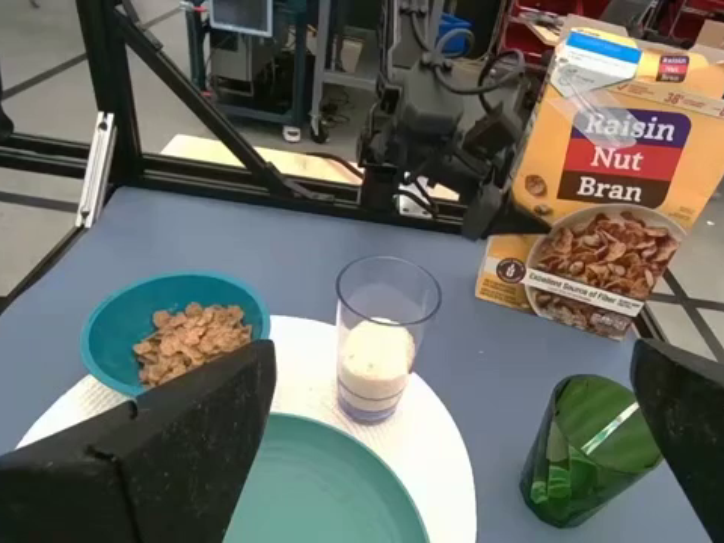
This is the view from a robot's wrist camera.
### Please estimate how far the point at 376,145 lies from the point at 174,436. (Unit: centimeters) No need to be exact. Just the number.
60

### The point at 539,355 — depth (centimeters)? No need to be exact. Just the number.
55

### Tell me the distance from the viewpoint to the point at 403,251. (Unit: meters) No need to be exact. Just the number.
0.68

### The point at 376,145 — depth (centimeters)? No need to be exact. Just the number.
64

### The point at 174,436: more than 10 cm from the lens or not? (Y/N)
N

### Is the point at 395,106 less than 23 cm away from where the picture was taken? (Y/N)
N

